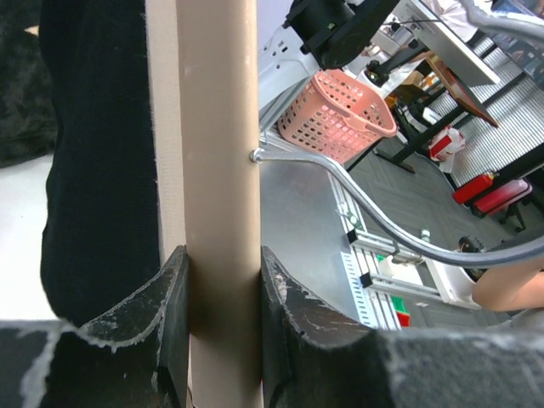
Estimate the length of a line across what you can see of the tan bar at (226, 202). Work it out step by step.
Physical size ≈ 2.4 cm
Endpoints: (184, 204), (259, 202)
Size in pixels = √((259 − 184)² + (204 − 202)²) = 75 px
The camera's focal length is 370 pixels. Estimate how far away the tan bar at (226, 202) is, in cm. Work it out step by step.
Distance from the camera = focal length × physical size / size in pixels = 370 × 2.4 / 75 = 11.8 cm
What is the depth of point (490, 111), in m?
3.956
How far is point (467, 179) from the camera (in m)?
4.108
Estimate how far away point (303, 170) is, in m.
0.945
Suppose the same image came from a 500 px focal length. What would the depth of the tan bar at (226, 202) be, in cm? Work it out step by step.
Distance from the camera = focal length × physical size / size in pixels = 500 × 2.4 / 75 = 16.0 cm
